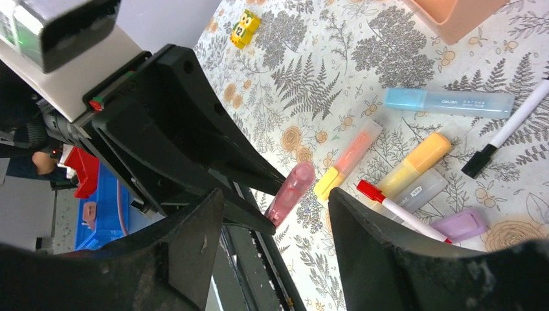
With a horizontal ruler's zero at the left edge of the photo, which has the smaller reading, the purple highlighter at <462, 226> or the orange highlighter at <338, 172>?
the orange highlighter

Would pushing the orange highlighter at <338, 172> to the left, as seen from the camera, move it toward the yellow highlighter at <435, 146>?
no

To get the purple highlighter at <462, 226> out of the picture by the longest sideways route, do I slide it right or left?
left

